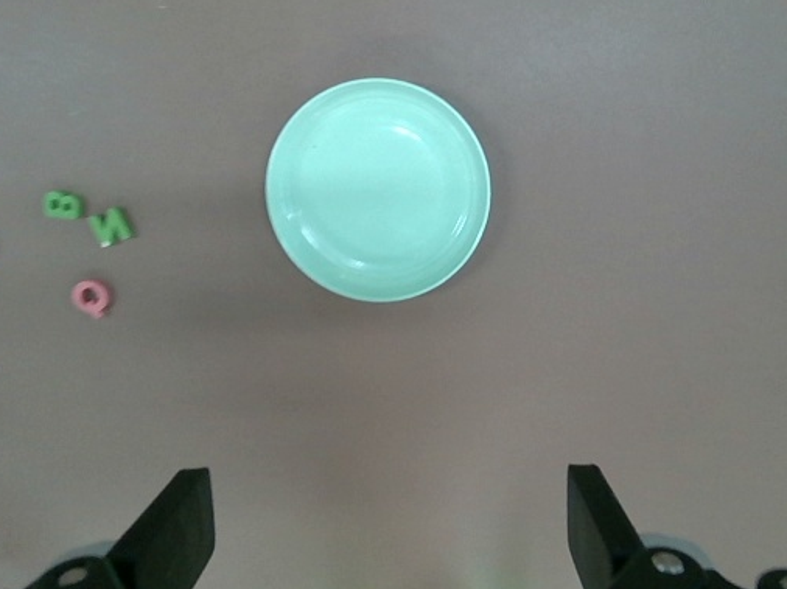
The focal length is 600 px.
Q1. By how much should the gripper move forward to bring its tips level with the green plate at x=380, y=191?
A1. 15.9in

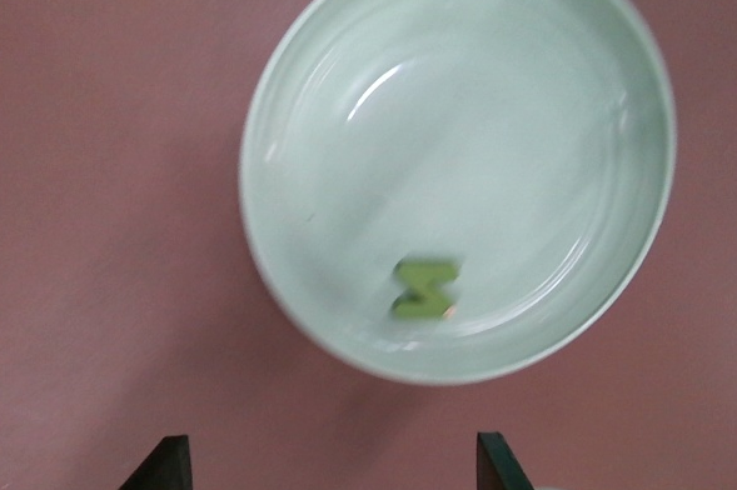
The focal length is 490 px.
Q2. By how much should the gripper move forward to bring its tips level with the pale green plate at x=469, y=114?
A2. 3.1in

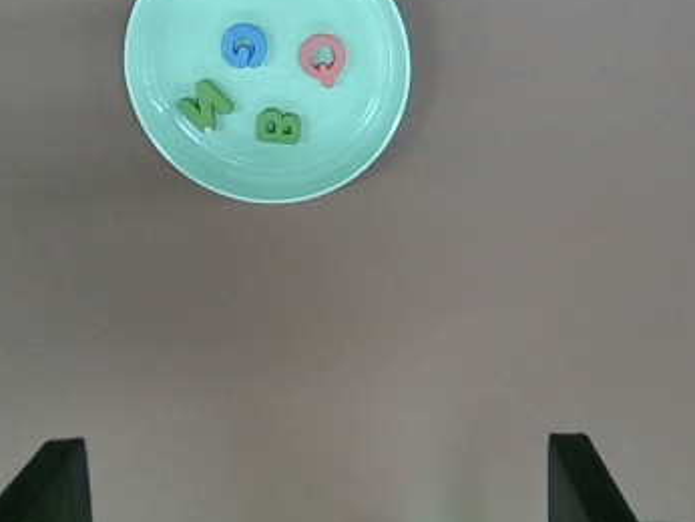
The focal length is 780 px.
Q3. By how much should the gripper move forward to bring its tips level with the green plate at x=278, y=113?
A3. 16.3in

